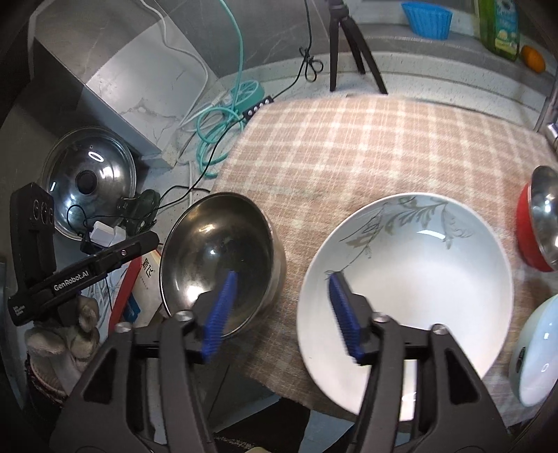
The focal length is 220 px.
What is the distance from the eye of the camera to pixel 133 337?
2.42 inches

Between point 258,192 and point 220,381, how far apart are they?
0.928 feet

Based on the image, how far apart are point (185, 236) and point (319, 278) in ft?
0.486

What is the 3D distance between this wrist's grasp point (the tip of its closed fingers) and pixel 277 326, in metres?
0.109

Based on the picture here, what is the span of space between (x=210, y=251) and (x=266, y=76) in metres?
0.477

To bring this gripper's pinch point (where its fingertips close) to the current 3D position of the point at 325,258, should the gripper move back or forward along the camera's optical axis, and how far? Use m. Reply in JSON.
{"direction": "forward", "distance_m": 0.036}

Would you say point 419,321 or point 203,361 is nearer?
point 203,361

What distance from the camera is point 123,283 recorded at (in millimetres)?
335

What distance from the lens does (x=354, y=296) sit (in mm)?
90

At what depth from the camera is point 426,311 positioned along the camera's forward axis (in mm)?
139

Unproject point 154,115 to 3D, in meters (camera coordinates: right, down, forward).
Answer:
(-0.300, -0.251, 0.408)

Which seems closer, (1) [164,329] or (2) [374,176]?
(1) [164,329]

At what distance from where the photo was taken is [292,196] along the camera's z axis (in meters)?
0.263

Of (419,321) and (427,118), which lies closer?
(419,321)

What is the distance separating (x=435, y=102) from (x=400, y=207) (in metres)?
0.284

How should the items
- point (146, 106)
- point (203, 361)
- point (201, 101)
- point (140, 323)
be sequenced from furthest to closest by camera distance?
1. point (201, 101)
2. point (146, 106)
3. point (140, 323)
4. point (203, 361)

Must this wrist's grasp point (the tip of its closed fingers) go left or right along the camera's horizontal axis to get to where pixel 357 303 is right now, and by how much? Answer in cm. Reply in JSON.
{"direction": "right", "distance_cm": 3.3}

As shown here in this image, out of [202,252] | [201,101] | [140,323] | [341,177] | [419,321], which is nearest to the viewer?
[419,321]

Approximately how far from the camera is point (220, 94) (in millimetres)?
416

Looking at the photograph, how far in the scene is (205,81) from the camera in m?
0.496

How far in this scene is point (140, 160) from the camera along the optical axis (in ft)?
1.713

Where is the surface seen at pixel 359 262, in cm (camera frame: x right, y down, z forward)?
(6.7, 3.6, 17.1)

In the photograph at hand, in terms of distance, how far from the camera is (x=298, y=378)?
0.175m

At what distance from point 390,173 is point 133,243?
0.273m

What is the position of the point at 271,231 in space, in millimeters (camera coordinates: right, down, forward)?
(-6, 9, 171)

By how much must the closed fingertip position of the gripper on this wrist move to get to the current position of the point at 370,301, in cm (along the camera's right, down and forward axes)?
(7.4, 3.1, 3.0)

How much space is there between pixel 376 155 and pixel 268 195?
0.483 ft
